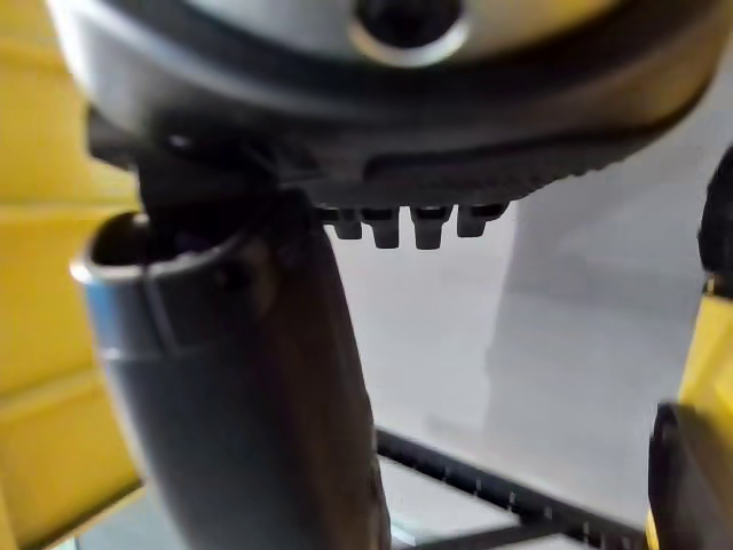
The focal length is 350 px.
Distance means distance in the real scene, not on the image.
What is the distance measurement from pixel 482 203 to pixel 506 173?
0.011m

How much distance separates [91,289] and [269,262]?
0.020 meters

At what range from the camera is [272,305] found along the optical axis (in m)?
0.045

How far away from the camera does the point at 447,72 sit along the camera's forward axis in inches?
1.97

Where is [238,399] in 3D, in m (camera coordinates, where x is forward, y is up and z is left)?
(0.046, -0.016, 0.018)

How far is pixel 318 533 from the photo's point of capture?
62mm

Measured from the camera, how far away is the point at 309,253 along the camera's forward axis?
0.048 meters

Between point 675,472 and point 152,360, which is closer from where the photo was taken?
point 152,360

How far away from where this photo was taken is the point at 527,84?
0.050 m

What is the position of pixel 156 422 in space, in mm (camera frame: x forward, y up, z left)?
(44, -18, 28)

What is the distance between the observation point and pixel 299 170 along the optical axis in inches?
2.15

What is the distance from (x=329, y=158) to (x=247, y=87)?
0.014 m

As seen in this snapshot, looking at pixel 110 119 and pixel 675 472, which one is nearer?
pixel 110 119

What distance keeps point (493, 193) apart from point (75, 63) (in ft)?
0.239

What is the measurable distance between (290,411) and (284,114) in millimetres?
42

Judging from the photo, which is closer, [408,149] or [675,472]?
[408,149]

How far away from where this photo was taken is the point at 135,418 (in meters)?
0.044

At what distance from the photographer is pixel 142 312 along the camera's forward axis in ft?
0.129

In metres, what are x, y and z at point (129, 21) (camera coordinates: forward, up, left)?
(0.042, 0.032, 0.030)

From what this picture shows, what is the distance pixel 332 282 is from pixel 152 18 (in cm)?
4.1

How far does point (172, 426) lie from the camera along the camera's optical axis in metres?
0.045
